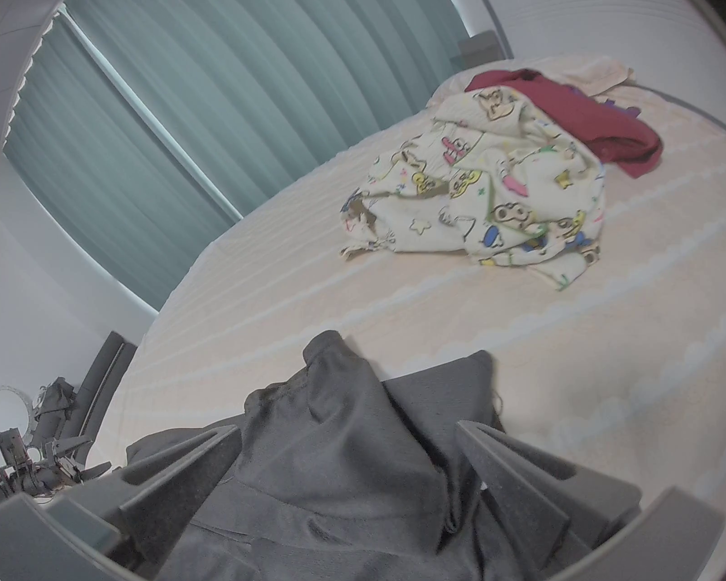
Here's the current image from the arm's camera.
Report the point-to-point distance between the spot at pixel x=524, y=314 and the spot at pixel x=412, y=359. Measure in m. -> 0.094 m
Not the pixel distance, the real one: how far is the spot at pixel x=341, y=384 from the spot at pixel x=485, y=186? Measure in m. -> 0.208 m
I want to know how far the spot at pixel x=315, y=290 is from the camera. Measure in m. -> 0.315 m
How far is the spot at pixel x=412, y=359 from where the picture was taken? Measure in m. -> 0.180 m
